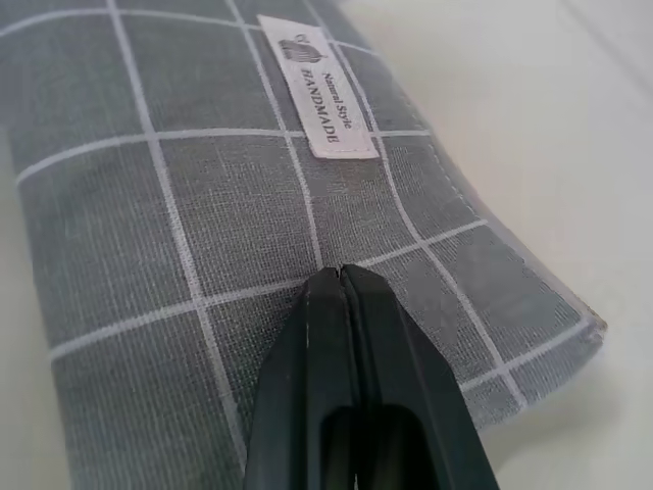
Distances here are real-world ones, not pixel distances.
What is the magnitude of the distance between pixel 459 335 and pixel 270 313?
49mm

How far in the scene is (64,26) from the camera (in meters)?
0.10

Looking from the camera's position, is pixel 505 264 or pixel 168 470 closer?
pixel 168 470

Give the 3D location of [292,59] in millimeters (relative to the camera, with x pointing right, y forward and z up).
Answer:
(-9, 126, 58)

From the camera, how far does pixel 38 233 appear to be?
87 mm

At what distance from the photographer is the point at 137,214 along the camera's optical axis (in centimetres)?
8.8

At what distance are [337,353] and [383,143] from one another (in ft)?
0.27

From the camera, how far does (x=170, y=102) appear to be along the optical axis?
0.10m

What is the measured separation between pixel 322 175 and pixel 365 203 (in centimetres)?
1.5

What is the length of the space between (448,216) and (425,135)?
33 mm

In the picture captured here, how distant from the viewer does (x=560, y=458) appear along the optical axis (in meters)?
0.11

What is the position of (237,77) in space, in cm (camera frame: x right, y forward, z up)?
(-2.4, 11.5, 4.8)

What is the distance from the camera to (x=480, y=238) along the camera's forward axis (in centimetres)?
12.3

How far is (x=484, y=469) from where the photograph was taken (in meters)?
0.05

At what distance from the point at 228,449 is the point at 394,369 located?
3.5 cm

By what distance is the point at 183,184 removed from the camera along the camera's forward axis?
0.09 m

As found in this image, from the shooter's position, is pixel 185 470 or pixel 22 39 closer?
pixel 185 470

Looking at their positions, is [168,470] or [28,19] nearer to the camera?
[168,470]

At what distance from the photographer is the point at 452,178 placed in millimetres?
135

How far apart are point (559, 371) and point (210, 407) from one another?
88mm

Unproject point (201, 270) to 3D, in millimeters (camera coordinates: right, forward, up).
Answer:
(-26, 87, -6)
